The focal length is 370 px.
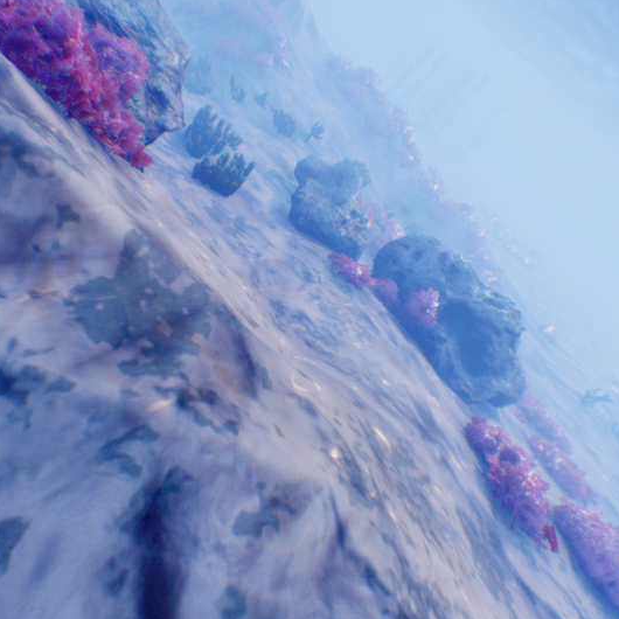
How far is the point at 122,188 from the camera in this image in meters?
3.74

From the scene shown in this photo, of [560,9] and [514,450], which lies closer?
[514,450]

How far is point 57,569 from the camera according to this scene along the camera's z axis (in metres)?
2.07

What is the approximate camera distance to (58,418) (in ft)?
7.89

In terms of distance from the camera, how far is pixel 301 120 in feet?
58.4

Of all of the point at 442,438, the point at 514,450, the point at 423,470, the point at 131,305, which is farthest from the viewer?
the point at 514,450

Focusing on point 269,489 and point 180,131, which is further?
point 180,131

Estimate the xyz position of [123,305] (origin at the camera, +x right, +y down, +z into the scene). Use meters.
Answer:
(-1.51, -0.04, 2.96)

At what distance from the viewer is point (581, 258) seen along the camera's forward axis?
7483 cm

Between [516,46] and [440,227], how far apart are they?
37704mm

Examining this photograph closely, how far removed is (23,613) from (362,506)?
2196 millimetres

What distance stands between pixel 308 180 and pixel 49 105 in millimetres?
9308

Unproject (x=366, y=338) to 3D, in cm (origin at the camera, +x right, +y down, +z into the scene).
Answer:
(116, 58, 787)

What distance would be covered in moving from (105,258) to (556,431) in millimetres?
16916

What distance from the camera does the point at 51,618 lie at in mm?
2005

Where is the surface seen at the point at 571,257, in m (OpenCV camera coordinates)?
(43.67, -8.83, 64.07)

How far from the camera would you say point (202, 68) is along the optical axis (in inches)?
629

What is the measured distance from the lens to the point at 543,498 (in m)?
8.48

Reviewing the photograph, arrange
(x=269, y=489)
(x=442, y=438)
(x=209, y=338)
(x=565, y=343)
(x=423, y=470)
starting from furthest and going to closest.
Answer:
(x=565, y=343) > (x=442, y=438) > (x=423, y=470) > (x=209, y=338) > (x=269, y=489)

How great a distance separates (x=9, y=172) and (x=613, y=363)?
122ft

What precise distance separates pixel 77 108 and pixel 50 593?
4476mm

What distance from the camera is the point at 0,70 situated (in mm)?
2991
